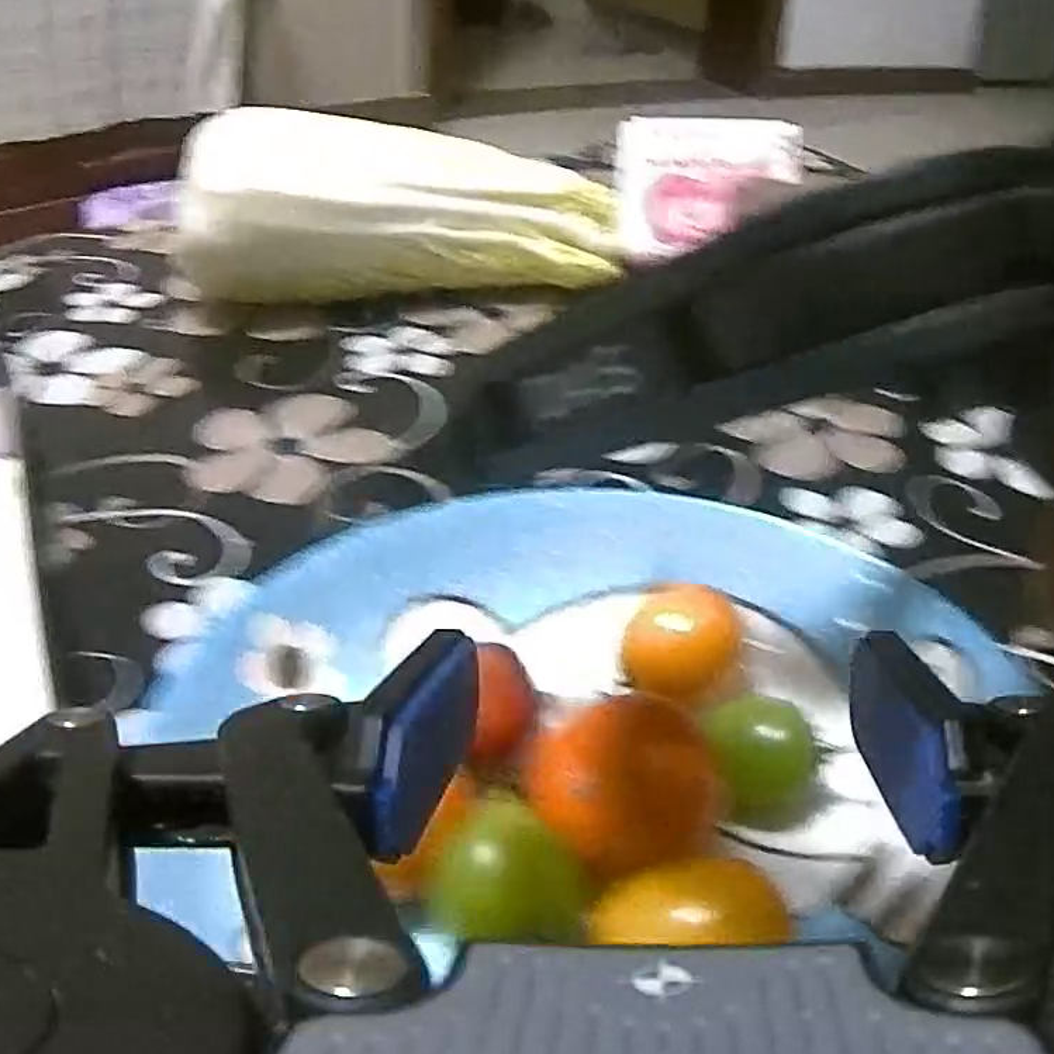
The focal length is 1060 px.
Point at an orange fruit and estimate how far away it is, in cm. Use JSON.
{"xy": [680, 646], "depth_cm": 24.3}
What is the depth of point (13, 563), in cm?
27.8
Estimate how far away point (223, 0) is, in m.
1.52
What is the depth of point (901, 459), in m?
0.39
